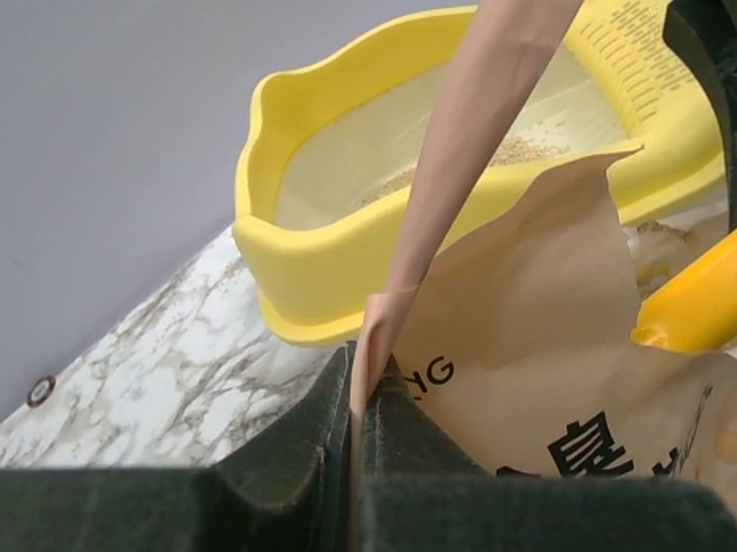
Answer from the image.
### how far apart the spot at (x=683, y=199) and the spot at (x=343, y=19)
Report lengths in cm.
Around 48.4 cm, point to point.

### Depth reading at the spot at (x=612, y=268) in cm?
Roughly 14.8 cm.

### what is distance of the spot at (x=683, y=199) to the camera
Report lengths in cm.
33.9 cm or so.

